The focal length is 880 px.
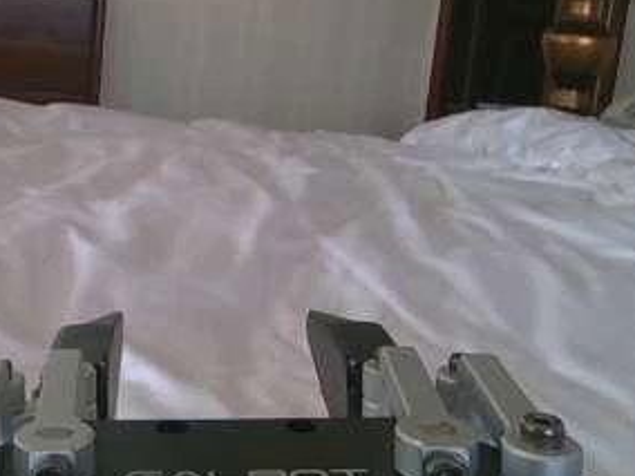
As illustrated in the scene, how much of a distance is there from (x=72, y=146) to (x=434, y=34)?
119.33 inches

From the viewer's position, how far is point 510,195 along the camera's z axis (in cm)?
135.4

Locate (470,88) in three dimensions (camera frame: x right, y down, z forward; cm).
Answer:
(65.8, -66.1, 396.6)

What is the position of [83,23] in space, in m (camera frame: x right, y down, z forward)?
(-0.824, -0.761, 3.006)

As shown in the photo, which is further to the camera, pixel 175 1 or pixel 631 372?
pixel 175 1

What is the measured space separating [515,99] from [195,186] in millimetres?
3188

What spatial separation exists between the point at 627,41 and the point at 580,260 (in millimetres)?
2229

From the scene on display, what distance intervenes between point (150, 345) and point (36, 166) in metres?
0.560

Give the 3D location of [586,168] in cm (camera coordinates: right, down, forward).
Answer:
(46.1, -12.6, 162.5)

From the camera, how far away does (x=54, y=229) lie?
76.7cm

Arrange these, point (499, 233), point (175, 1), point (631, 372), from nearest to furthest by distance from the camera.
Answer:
point (631, 372) < point (499, 233) < point (175, 1)

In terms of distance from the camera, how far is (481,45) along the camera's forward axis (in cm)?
393.7

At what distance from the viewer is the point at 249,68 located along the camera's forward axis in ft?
12.407

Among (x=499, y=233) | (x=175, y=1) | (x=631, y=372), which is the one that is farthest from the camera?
(x=175, y=1)

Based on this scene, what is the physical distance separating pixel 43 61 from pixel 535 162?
1.912 meters

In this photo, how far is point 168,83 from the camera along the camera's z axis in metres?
3.674

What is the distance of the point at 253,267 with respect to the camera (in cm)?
77.9

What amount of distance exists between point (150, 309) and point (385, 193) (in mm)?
599

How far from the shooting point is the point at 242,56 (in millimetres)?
3757

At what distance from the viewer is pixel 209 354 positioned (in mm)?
601

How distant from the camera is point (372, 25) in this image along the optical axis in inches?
154.61

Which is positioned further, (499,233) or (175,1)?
(175,1)
